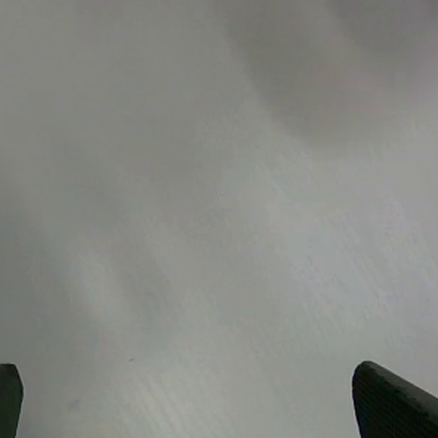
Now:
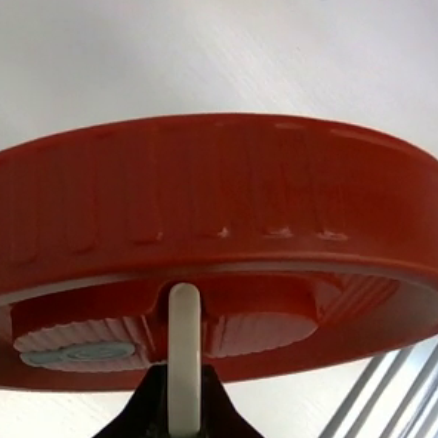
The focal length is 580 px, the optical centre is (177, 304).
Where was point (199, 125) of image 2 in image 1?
moved
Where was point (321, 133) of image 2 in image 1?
moved
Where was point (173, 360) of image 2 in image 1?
moved
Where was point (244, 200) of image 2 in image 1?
moved
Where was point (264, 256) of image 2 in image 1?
moved
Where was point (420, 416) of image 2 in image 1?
out of view
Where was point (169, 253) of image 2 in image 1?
moved
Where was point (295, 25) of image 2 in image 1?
out of view
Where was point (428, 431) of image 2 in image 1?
out of view
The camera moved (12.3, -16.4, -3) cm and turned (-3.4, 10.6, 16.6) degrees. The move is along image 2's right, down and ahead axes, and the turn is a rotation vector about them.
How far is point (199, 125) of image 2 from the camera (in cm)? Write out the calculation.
Same point in image 1: it moved, so can't triangulate
Depth by eye ≈ 8.6 cm
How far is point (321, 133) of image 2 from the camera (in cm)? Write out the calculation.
Same point in image 1: it moved, so can't triangulate
Depth by eye ≈ 9.1 cm
